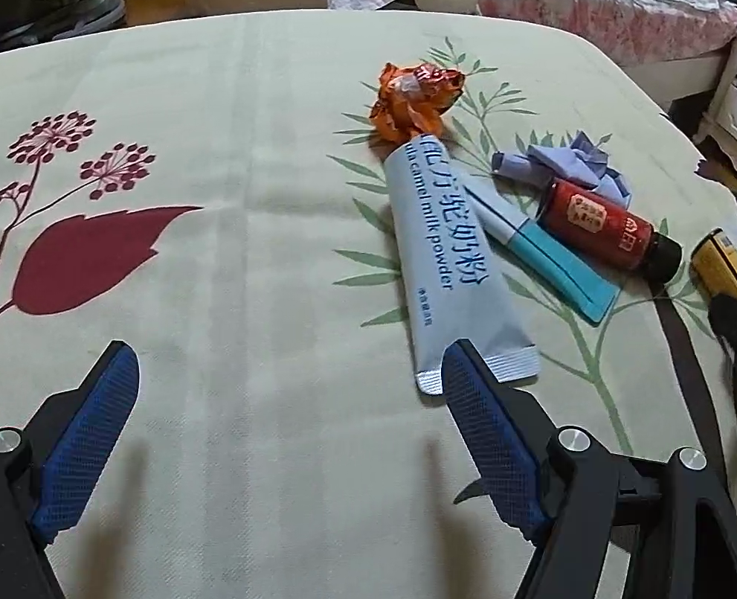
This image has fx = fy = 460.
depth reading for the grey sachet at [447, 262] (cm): 15.1
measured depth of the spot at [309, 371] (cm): 14.3
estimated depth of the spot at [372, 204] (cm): 18.9
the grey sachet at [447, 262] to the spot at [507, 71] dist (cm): 21.2
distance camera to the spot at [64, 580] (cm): 9.0
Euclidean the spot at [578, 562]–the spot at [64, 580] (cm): 12.5
